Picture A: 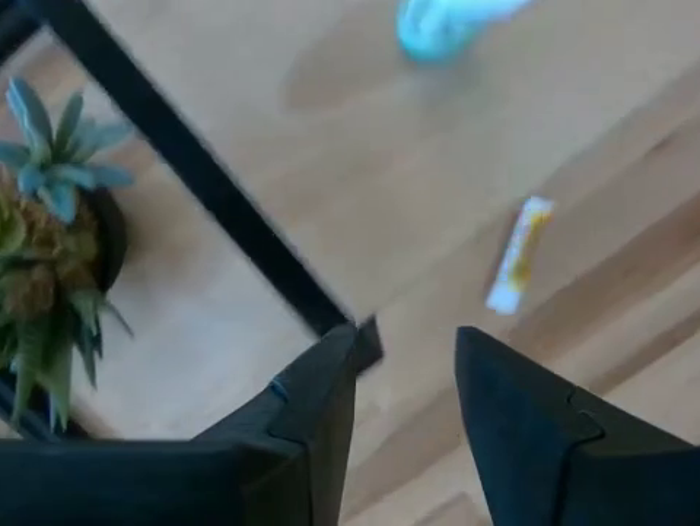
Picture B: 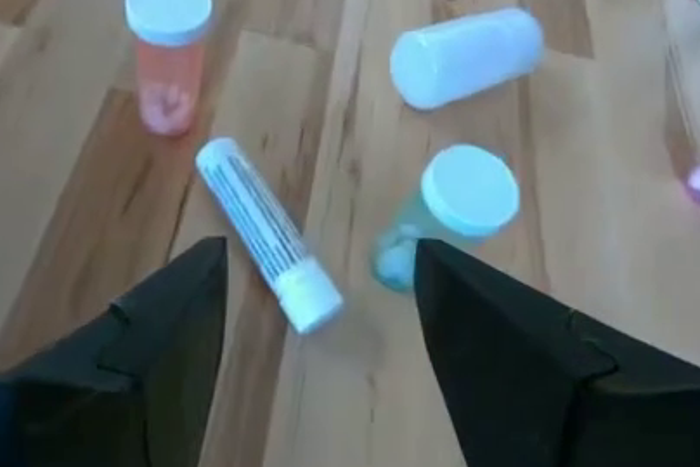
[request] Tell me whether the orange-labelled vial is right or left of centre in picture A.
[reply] right
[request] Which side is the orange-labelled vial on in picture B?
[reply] left
